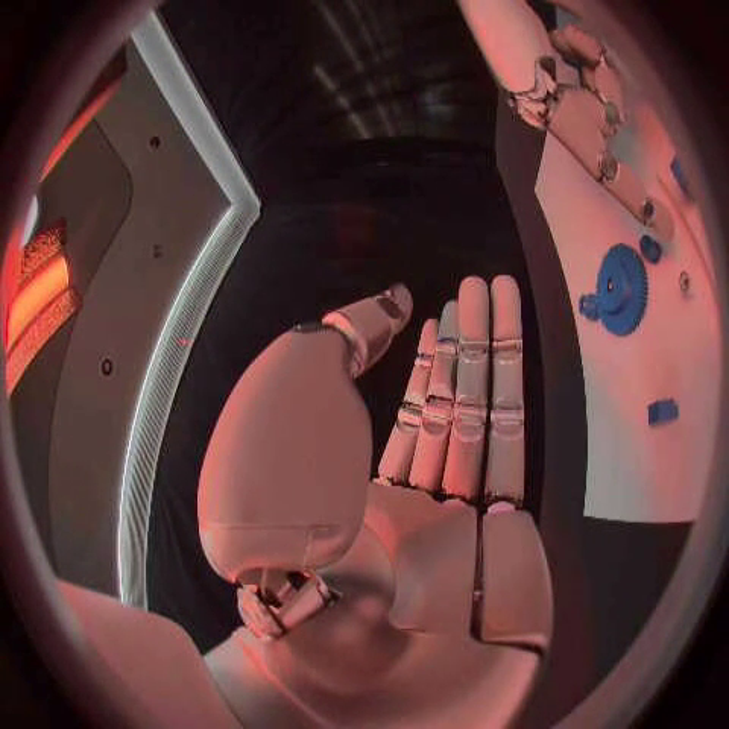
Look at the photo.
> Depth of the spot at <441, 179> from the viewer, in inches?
34.3
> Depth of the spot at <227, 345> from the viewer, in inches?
35.1
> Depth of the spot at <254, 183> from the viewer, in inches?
49.6
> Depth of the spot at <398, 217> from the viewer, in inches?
33.9
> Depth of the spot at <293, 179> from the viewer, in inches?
48.9
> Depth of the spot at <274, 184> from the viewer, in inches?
50.3
